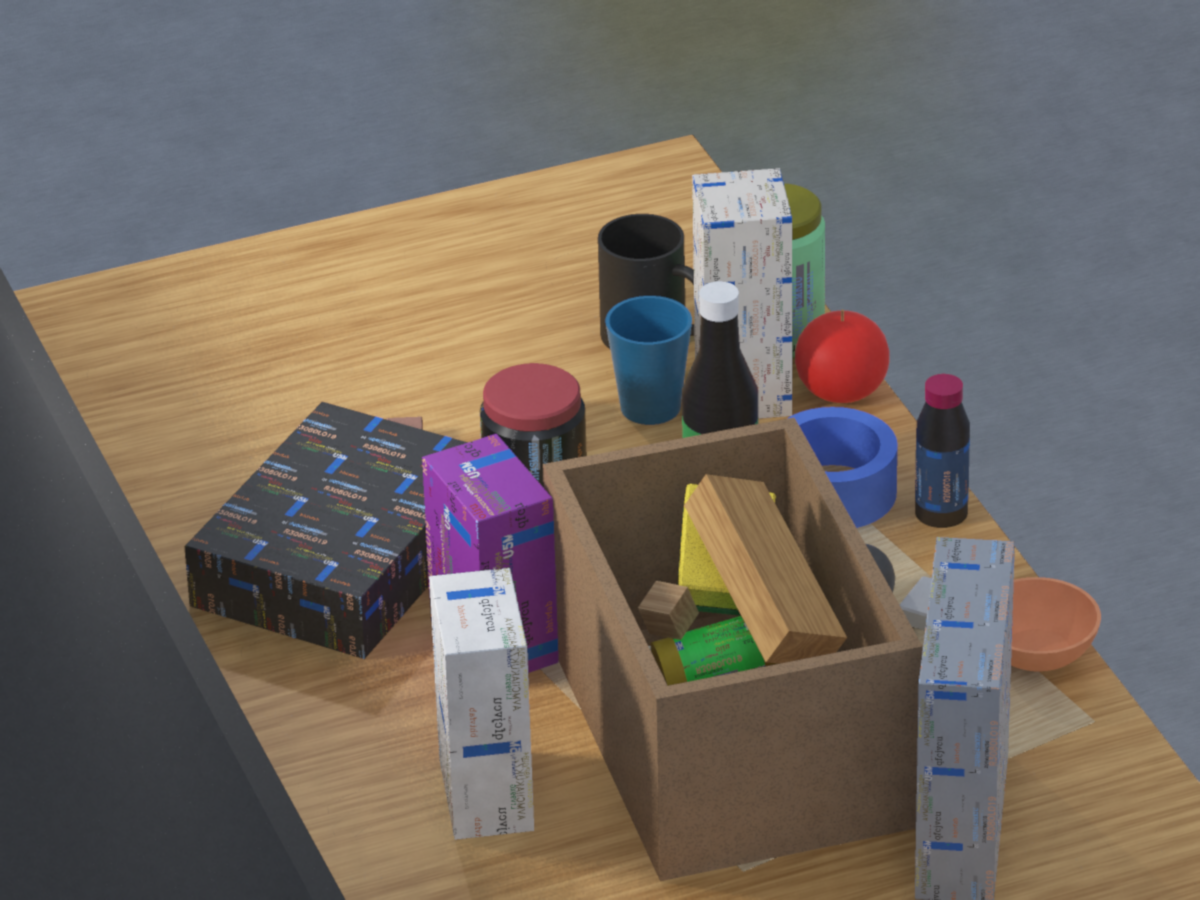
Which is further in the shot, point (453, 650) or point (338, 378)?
point (338, 378)

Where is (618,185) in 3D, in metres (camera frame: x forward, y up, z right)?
(4.467, 0.233, 0.016)

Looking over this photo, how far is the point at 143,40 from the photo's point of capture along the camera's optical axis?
19.725ft

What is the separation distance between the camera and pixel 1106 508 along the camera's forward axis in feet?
17.09

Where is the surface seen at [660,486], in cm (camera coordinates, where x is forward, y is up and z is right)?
(386.5, -2.8, 4.6)

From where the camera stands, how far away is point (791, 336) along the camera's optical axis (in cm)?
412.8

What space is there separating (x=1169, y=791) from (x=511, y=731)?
498 mm

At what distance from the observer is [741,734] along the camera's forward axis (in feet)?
11.95

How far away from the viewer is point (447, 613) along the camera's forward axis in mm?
3682

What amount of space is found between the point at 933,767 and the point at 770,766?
0.429 ft

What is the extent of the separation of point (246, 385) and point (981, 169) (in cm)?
169.7

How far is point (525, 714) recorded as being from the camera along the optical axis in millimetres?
3685

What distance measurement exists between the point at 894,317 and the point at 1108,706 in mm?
1682

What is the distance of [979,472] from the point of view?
5.26 meters

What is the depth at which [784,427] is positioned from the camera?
12.691 feet

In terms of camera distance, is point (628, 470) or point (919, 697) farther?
point (628, 470)

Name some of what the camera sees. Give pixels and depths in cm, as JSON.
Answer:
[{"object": "box", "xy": [755, 266], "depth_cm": 408.5}, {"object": "cup", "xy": [649, 356], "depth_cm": 411.9}]

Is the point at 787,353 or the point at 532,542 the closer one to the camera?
the point at 532,542
